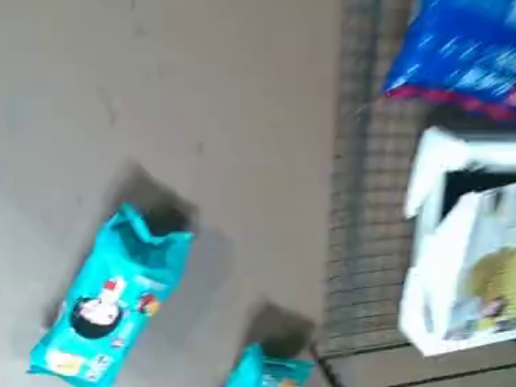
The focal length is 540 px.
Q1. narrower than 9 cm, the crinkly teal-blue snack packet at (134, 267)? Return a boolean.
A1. true

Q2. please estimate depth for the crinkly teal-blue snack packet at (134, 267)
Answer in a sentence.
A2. The camera is 31.9 cm from the crinkly teal-blue snack packet at (134, 267).

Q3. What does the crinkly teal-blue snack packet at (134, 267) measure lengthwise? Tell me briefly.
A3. Estimated 11.0 cm.

